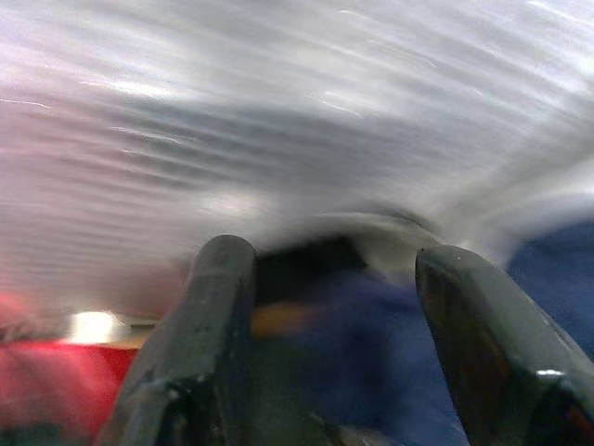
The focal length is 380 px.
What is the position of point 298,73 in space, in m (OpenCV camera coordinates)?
(0.000, -0.050, 0.125)

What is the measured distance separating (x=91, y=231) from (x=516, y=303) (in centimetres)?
17.3

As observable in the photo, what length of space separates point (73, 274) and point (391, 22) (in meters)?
0.212

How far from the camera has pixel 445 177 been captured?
0.681ft

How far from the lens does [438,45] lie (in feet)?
0.414

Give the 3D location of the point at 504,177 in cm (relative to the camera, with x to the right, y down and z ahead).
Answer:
(12.2, -2.7, 22.2)

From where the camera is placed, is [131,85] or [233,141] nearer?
[131,85]

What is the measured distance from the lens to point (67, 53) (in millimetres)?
105

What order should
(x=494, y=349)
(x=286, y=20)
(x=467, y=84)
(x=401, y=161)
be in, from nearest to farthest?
(x=494, y=349), (x=286, y=20), (x=467, y=84), (x=401, y=161)

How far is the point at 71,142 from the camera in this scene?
13.0 cm

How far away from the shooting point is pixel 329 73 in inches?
5.02

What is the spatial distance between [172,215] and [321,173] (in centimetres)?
7.2

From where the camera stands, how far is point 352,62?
0.125 m

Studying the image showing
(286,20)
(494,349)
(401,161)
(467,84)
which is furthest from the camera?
(401,161)

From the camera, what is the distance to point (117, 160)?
14.0 cm

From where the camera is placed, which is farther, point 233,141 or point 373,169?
point 373,169

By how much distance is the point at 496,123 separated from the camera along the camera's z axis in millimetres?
167

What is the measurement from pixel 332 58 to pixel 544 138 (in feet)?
0.439

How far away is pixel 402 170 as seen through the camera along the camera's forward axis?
0.628 feet

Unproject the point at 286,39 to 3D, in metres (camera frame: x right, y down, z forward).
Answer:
(-0.004, -0.056, 0.115)

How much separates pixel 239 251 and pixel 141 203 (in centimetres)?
9.4

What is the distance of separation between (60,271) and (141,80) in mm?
147
